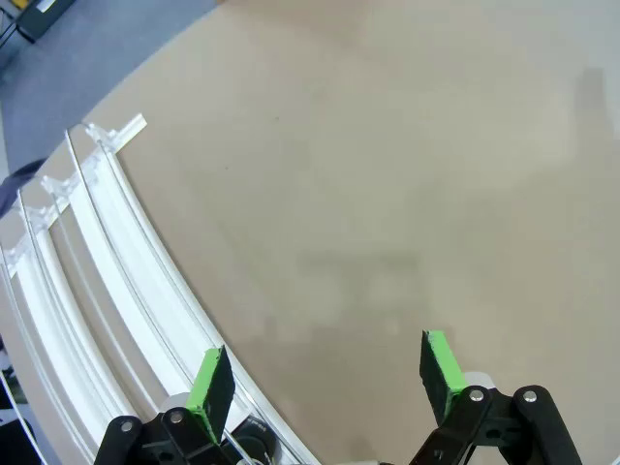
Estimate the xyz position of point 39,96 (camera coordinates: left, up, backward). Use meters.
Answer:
(1.398, 0.776, -1.241)

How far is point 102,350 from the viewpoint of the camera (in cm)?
26.2

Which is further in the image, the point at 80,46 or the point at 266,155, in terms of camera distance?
the point at 80,46

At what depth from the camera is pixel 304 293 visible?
0.811 feet

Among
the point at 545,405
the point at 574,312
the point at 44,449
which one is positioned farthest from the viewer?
the point at 44,449

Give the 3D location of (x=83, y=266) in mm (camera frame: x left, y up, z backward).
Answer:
(215, -15, -274)

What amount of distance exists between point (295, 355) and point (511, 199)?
0.198 meters

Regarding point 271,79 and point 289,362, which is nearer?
point 289,362

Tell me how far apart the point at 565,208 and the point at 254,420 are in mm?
290

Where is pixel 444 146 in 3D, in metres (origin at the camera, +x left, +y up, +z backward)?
(-0.097, 0.078, -0.246)

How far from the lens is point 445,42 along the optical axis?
0.255 metres

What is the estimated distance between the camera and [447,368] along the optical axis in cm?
10.6

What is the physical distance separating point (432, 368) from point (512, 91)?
251mm

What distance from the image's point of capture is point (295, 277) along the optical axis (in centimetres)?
24.9

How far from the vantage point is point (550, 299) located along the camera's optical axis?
0.728 feet

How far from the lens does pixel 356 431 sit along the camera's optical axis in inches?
9.08

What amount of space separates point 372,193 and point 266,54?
15.9 cm

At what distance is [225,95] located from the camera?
0.903ft

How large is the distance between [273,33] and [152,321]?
27.2 cm

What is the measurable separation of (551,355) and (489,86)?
0.725ft

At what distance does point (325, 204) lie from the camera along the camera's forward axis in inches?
9.94

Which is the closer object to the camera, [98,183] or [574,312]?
[574,312]

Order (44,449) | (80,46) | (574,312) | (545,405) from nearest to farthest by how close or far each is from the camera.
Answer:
(545,405) < (574,312) < (44,449) < (80,46)
